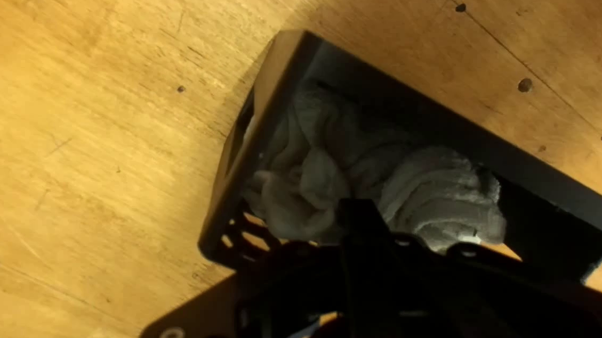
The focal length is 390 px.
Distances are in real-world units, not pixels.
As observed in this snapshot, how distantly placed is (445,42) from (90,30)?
0.213 metres

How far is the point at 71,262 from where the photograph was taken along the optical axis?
10.17 inches

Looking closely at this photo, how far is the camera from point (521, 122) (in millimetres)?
274

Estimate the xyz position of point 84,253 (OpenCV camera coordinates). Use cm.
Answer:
(-14.6, 5.7, 25.8)

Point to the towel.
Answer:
(438, 190)

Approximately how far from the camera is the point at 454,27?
249mm

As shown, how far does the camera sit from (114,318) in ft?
0.899

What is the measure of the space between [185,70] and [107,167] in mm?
79

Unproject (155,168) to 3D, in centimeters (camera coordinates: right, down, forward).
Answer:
(-9.4, 0.0, 24.8)

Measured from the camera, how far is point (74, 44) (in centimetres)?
22.1

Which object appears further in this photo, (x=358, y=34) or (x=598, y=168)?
(x=598, y=168)

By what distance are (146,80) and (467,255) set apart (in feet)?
0.651

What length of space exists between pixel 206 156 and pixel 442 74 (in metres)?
0.162

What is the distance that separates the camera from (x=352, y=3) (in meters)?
0.237

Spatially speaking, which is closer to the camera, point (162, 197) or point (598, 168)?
point (162, 197)

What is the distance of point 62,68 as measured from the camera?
224 millimetres

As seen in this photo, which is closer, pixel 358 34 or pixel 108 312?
pixel 358 34

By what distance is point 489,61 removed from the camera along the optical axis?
258 mm
